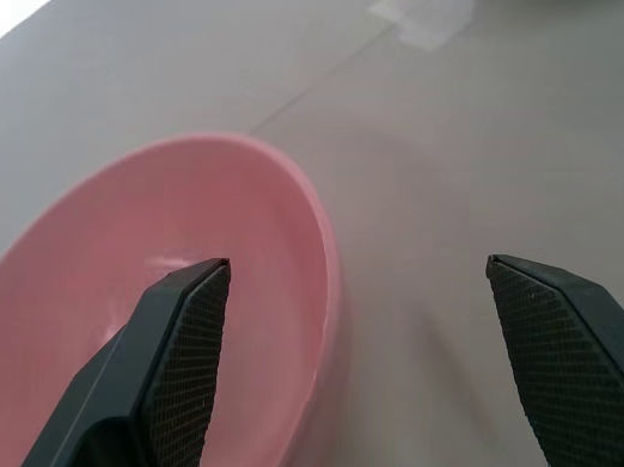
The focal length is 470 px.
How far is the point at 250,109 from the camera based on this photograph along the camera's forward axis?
274 millimetres

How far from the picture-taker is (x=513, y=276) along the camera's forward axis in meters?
0.09

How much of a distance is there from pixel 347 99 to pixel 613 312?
19.2 centimetres

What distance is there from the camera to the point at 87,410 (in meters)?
0.06

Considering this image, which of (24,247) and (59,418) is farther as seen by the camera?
(24,247)

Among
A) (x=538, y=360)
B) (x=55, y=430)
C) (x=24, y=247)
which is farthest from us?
(x=24, y=247)

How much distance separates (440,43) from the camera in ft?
0.77

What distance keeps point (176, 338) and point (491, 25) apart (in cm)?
22.1

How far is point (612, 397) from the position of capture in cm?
6.2

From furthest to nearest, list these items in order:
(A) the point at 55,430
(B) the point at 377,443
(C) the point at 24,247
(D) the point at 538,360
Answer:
(C) the point at 24,247, (B) the point at 377,443, (D) the point at 538,360, (A) the point at 55,430

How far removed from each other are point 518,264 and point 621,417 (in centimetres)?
3.8

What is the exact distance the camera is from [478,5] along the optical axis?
9.28 inches

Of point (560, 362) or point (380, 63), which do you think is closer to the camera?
point (560, 362)

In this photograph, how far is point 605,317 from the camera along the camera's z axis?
0.07 metres

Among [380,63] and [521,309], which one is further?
[380,63]

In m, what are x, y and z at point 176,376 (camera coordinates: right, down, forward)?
(-0.019, 0.021, 0.067)

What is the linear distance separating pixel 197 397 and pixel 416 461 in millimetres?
82

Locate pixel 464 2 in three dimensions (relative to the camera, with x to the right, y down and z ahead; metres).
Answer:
(0.079, -0.120, 0.242)

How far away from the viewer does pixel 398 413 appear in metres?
0.14

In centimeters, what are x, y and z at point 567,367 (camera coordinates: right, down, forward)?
(3.9, 2.1, 7.2)

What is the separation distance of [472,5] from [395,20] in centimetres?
4.2

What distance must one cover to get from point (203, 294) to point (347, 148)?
151 millimetres

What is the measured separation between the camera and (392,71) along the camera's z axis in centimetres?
23.9
